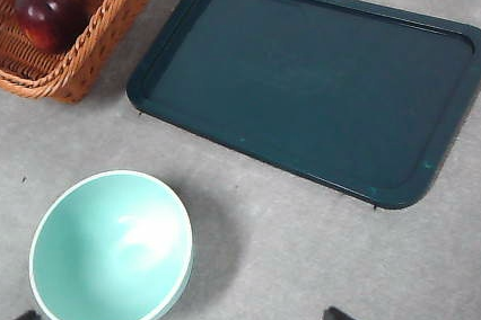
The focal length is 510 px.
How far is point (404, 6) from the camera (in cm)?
42.4
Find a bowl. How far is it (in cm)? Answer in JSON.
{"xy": [111, 252], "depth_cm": 40.3}
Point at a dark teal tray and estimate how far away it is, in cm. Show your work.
Position in the image: (347, 92)
Endpoints: (170, 16), (456, 128)
Apparent size = √((456 - 170)² + (128 - 16)²) = 307 px
Physical size ≈ 26.7 cm
Distance = focal length · physical size / apparent size = 510 · 26.7 / 307 = 44.4 cm
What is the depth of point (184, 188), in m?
0.417
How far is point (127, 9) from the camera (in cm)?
47.0
